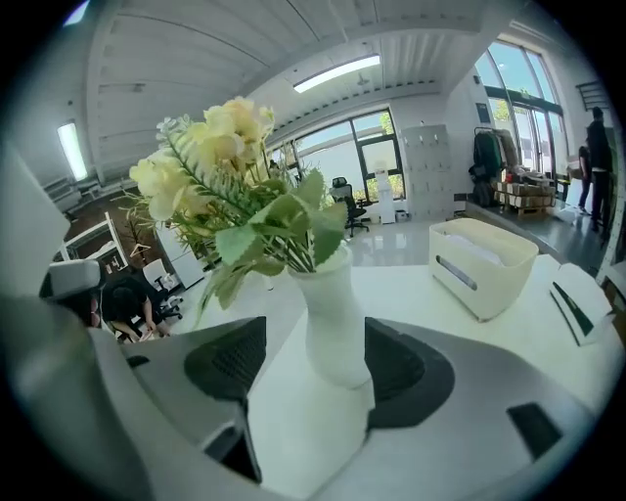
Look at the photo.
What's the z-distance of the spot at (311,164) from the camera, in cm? 372.5 centimetres
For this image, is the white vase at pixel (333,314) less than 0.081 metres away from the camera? No
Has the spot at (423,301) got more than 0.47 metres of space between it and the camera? No
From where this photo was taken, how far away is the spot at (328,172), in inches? 143.6 inches
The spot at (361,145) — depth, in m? 3.012 metres
